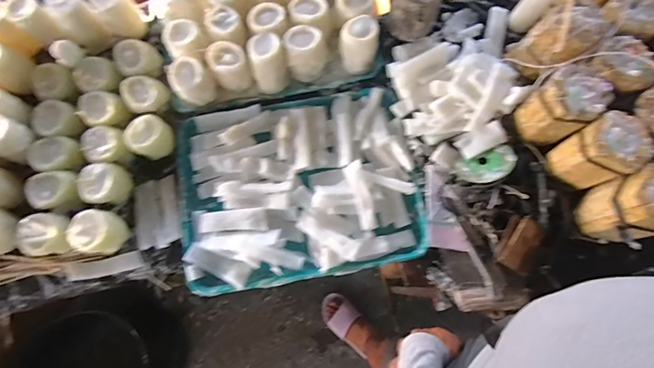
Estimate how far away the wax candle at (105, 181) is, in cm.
66.0
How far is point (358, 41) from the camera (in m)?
0.666
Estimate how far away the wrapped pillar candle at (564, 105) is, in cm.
60.2
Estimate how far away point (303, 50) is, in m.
0.682
